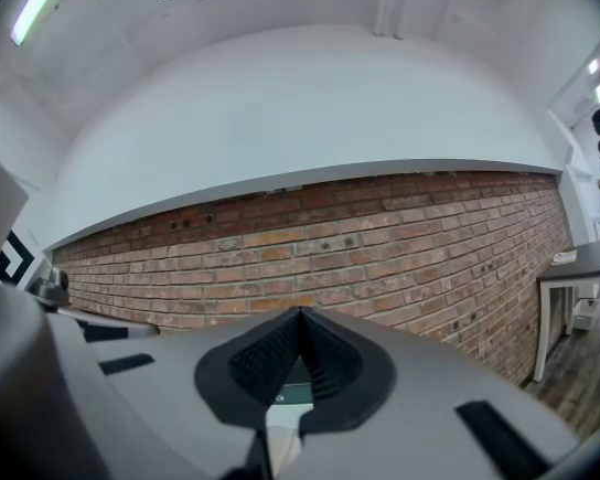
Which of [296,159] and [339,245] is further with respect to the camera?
[339,245]

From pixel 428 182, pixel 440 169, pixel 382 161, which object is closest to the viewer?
pixel 382 161

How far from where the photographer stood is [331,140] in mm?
517

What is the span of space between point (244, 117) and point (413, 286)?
949mm

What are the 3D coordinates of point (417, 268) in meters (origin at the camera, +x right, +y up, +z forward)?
(0.443, -0.115, 0.555)

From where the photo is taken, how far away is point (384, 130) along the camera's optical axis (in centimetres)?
51.4

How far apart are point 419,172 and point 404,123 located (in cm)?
23.2

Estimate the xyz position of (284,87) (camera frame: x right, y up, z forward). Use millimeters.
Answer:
(-77, 711, 600)

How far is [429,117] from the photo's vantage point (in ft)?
1.703

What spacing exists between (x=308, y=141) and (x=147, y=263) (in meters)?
0.895

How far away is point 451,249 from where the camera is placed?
0.553 metres

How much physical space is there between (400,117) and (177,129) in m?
1.034

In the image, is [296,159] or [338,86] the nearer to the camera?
[296,159]

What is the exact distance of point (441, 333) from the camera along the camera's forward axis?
1.632ft

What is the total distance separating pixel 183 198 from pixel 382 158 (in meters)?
0.735

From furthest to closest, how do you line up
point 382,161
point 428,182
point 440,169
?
1. point 428,182
2. point 440,169
3. point 382,161

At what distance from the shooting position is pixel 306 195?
2.085 ft

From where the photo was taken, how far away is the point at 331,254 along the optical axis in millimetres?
589

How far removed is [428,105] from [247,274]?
3.685 ft

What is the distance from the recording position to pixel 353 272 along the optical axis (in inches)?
22.54

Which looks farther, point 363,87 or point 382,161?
point 363,87

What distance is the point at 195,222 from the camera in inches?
25.63

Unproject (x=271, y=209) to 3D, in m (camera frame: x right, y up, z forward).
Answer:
(-0.110, 0.120, 0.636)
